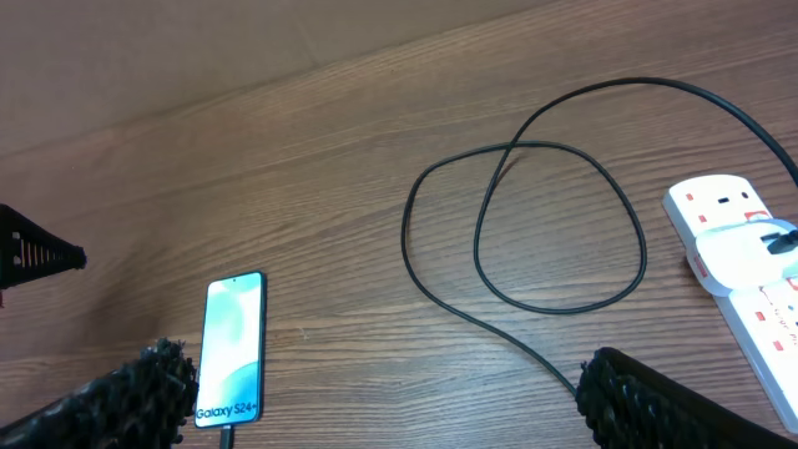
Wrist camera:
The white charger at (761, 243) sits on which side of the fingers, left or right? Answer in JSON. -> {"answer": "right"}
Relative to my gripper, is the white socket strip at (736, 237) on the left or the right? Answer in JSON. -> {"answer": "right"}
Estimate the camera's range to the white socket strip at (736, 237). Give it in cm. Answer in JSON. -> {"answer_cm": 30.3}
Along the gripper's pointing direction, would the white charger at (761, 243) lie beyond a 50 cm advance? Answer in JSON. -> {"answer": false}
